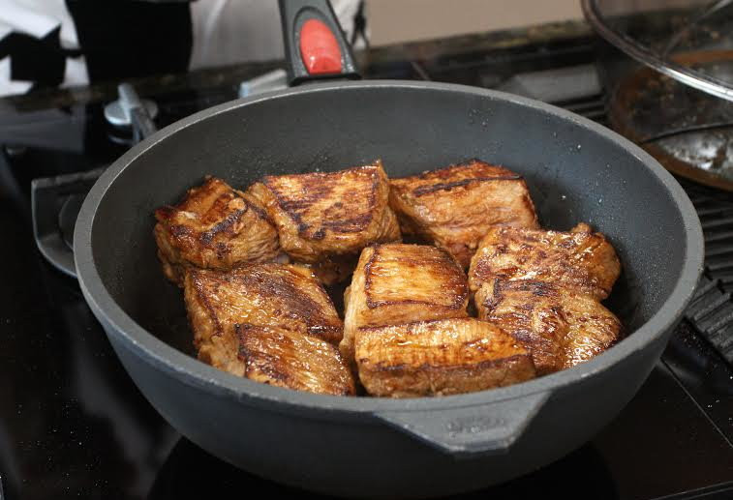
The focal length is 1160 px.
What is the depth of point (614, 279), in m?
0.639
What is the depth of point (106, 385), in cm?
64.0
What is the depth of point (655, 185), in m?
0.610
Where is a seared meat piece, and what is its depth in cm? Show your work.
Pixel: (439, 359)
Edge pixels: (357, 359), (530, 357)
Apparent span = sqrt((530 - 357)**2 + (359 - 357)**2) = 173 px
Actual span ~ 8.1 cm
Depth = focal length * actual span / apparent span = 1160 * 8.1 / 173 = 54.3 cm
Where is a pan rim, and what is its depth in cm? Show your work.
Pixel: (369, 404)
Edge pixels: (83, 293), (698, 269)
Apparent span = sqrt((698 - 83)**2 + (293 - 269)**2) = 615 px
Actual span ~ 26.4 cm
Depth = focal length * actual span / apparent span = 1160 * 26.4 / 615 = 49.8 cm
